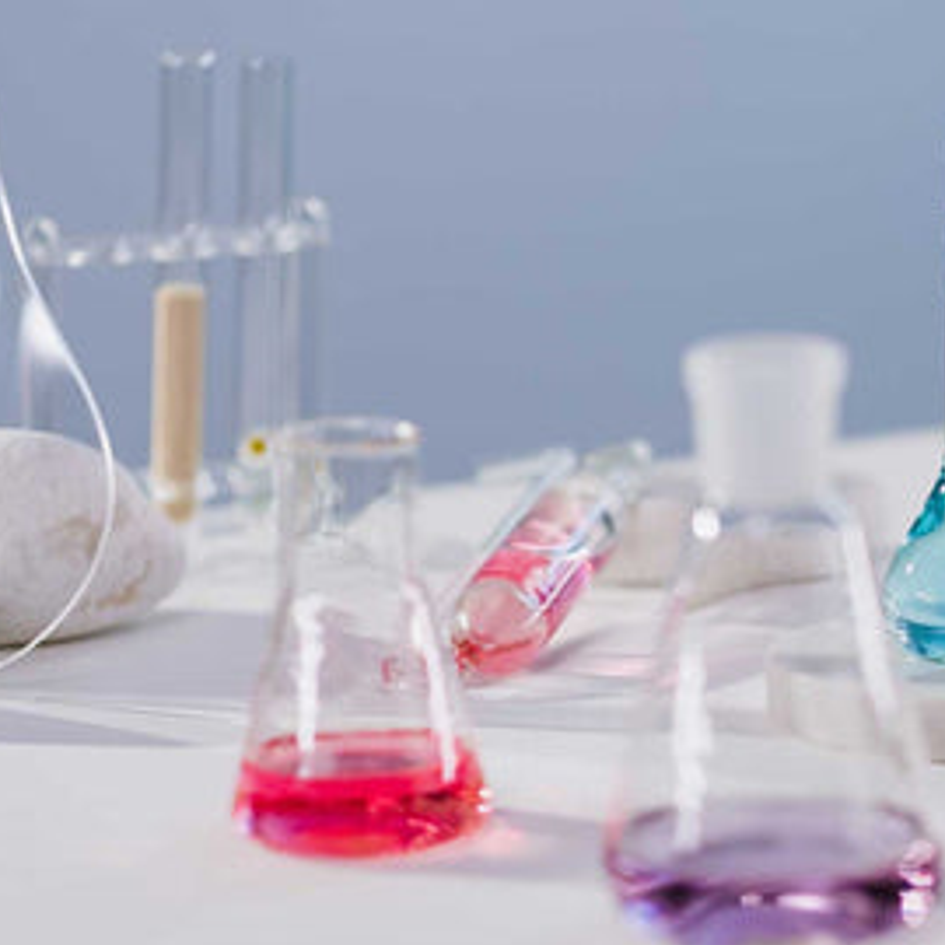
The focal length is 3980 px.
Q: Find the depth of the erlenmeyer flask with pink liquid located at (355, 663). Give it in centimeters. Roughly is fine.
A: 95cm
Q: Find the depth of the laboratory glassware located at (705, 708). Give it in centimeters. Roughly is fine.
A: 90cm
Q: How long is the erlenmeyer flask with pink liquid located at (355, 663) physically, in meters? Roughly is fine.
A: 0.10m
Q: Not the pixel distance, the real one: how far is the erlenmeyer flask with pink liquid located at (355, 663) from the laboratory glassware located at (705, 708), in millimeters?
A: 104mm
